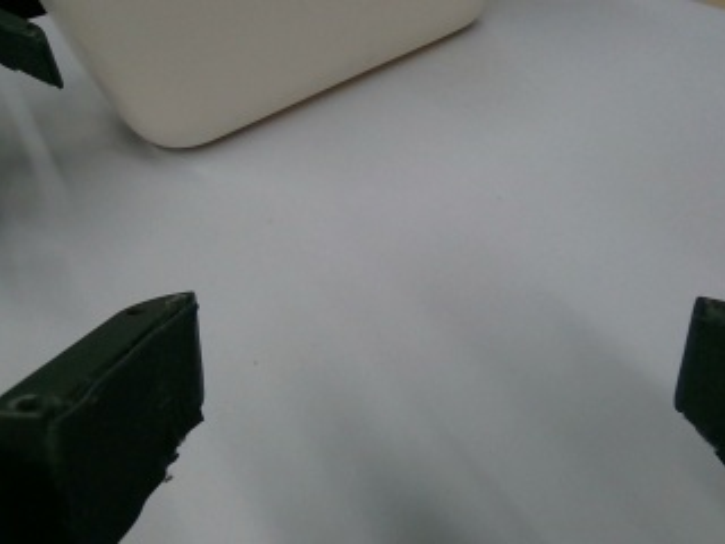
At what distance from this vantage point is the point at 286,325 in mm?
186

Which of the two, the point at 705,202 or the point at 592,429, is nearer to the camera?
the point at 592,429

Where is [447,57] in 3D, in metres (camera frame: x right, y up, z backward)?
(0.054, 0.134, -0.304)

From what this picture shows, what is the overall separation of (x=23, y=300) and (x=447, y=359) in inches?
7.01

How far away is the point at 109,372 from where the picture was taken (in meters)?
0.067

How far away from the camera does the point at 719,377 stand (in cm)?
7.7

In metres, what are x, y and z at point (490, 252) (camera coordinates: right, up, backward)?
(0.052, 0.008, -0.196)

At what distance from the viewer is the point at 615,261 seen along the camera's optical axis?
185 millimetres

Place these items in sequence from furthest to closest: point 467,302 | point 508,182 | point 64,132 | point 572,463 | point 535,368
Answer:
point 64,132 → point 508,182 → point 467,302 → point 535,368 → point 572,463

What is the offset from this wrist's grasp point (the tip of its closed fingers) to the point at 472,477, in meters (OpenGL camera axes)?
(0.017, -0.051, -0.030)

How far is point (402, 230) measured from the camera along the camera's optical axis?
21.1 cm

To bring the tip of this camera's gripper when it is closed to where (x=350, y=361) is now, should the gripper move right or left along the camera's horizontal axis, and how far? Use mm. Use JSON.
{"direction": "left", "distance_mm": 19}

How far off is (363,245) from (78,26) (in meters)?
0.153

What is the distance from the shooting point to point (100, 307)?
0.204 meters

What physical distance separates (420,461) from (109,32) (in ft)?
0.697

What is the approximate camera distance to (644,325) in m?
0.165

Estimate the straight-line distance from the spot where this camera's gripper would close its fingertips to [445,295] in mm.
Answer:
76

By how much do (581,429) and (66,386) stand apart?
0.137 metres

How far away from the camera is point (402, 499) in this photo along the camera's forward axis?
0.140 m

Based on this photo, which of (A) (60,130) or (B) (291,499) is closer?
(B) (291,499)

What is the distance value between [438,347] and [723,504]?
0.300 feet

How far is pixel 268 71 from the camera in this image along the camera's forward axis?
255 mm

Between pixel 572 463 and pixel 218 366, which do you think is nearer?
pixel 572 463

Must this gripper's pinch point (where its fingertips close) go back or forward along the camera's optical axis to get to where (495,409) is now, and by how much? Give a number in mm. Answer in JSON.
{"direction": "forward", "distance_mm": 42}

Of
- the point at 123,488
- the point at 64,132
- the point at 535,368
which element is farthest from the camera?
the point at 64,132

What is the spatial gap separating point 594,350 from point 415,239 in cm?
8.2

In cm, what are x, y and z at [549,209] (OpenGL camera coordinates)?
(8.1, 2.7, -20.8)
